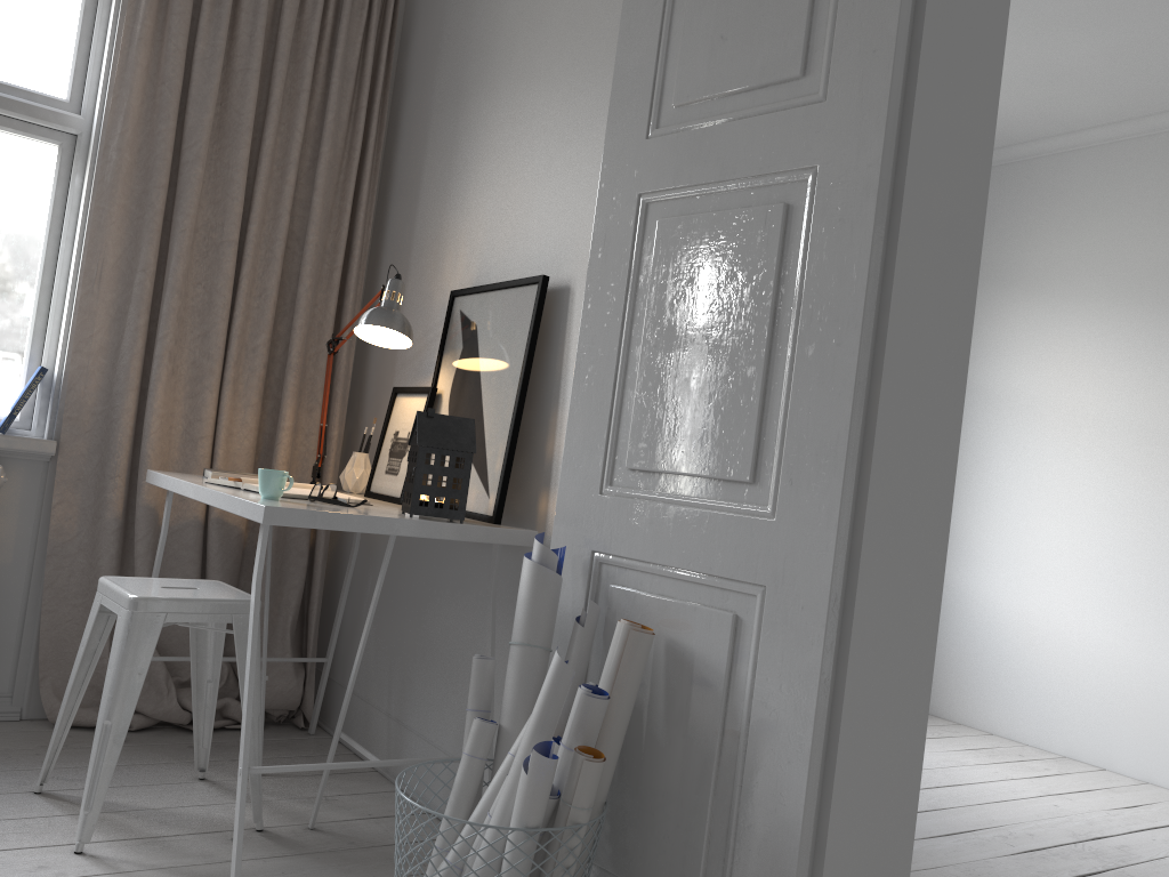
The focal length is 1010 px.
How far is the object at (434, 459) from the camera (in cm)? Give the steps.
Edges: (448, 415), (433, 517)
Real span ≈ 23.7 cm
Apparent span = √((448 - 433)² + (517 - 415)²) = 103 px
Distance = focal length × real span / apparent span = 1010 × 23.7 / 103 = 232.4 cm
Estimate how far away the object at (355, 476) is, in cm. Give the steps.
Edges: (361, 451), (351, 494)
Real span ≈ 13.7 cm
Apparent span = √((361 - 351)² + (494 - 451)²) = 44 px
Distance = focal length × real span / apparent span = 1010 × 13.7 / 44 = 314.5 cm
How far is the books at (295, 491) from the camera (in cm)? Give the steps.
Edges: (203, 478), (366, 498)
Real span ≈ 41.3 cm
Apparent span = √((366 - 203)² + (498 - 478)²) = 164 px
Distance = focal length × real span / apparent span = 1010 × 41.3 / 164 = 254.3 cm
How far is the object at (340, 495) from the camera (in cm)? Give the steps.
Edges: (310, 491), (367, 500)
Real span ≈ 13.5 cm
Apparent span = √((367 - 310)² + (500 - 491)²) = 58 px
Distance = focal length × real span / apparent span = 1010 × 13.5 / 58 = 235.1 cm
